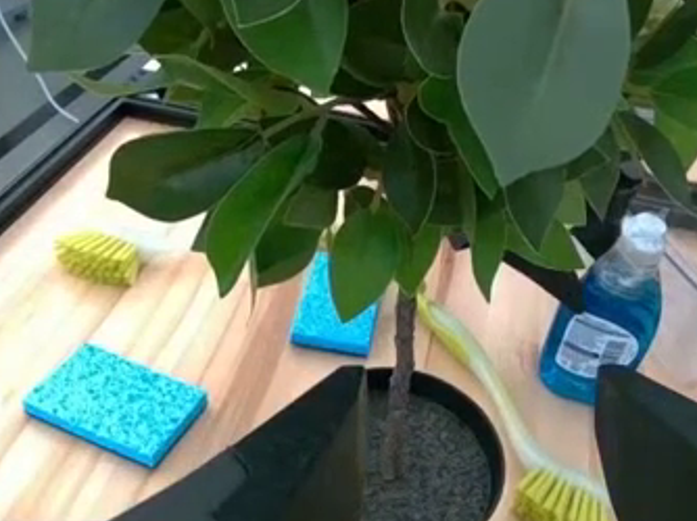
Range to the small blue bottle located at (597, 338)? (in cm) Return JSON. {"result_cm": 49.7}
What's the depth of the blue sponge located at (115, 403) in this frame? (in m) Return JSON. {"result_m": 0.458}
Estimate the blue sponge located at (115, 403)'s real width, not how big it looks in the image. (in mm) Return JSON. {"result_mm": 64}
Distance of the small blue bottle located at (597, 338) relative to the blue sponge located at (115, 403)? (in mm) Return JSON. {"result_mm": 343}
